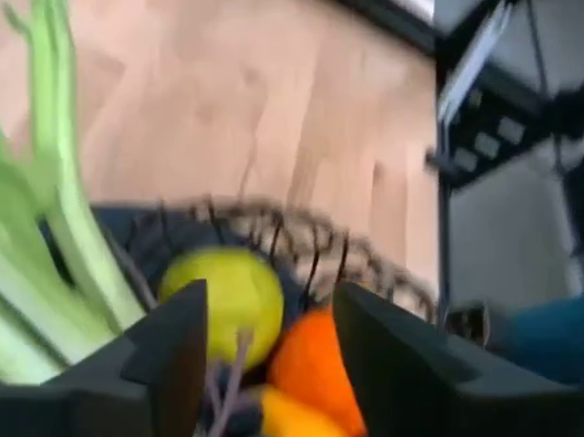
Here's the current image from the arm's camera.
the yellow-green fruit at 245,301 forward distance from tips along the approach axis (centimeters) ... 10
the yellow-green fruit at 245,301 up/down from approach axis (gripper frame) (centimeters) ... 6 down
